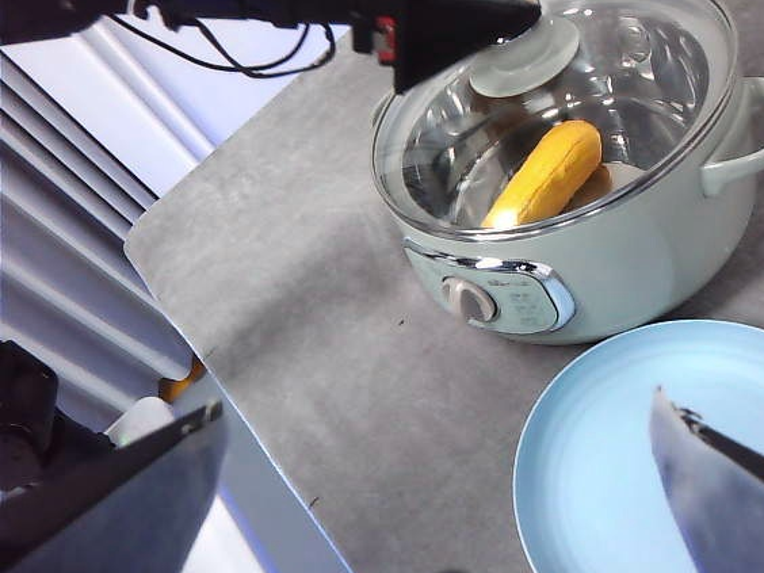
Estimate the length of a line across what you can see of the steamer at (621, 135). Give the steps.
Physical size ≈ 22.7 cm
Edges: (421, 279), (737, 53)
Size in pixels = √((737 - 421)² + (279 - 53)²) = 388 px
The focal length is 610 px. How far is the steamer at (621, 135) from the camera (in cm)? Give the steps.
Distance = focal length · physical size / size in pixels = 610 · 22.7 / 388 = 35.7 cm
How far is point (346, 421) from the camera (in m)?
0.481
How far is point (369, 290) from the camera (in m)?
0.557
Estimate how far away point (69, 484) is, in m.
0.074
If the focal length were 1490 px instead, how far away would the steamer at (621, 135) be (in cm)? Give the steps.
Distance = focal length · physical size / size in pixels = 1490 · 22.7 / 388 = 87.2 cm
